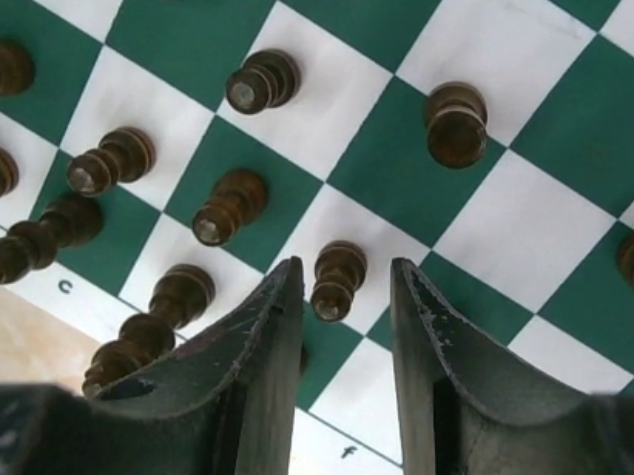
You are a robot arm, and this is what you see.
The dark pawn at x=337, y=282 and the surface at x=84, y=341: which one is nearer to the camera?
The dark pawn at x=337, y=282 sits closer.
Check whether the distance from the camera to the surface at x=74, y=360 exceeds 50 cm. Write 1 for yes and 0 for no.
0
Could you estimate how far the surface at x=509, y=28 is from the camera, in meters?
Around 0.147 m.
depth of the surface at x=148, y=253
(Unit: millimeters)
197 mm, roughly.
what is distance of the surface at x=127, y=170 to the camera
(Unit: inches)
I'd say 6.8 in.
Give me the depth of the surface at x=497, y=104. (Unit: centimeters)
Somewhere near 15.6 cm.
